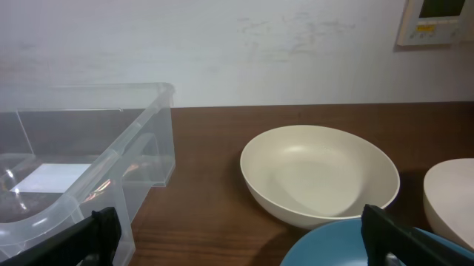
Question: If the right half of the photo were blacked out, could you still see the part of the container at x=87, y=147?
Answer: yes

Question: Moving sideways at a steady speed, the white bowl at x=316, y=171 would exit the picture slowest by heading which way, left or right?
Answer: left

